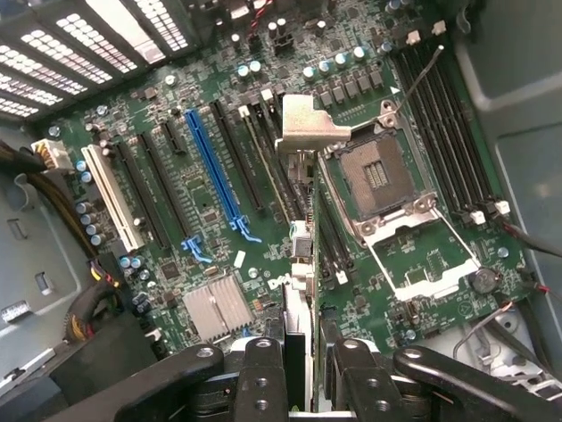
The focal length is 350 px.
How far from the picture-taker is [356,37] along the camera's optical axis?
0.893 feet

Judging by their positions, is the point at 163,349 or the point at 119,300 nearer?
the point at 119,300

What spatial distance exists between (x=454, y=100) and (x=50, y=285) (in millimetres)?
320

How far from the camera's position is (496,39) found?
0.774 ft

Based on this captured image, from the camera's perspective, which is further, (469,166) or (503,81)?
(469,166)

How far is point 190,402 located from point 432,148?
0.828 ft

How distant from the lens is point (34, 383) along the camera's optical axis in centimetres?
16.8

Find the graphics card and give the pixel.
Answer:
(302, 266)

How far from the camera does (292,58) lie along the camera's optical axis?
0.895 ft

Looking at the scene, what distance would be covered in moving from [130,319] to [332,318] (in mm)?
179

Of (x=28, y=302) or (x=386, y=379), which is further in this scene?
(x=28, y=302)

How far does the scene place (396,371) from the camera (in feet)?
0.32

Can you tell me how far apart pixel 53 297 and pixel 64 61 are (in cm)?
15.0

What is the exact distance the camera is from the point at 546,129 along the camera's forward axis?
0.22 m

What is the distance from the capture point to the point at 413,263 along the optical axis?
28.6cm

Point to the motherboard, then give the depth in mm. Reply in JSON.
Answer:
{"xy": [260, 266], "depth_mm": 284}

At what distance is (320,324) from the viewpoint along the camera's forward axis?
0.13 meters

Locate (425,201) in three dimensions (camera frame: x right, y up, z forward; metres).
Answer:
(0.115, 0.008, 0.278)

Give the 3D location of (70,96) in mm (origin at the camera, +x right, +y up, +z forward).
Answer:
(-157, 85, 260)

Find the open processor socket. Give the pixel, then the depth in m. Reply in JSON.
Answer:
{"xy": [379, 177], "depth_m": 0.279}
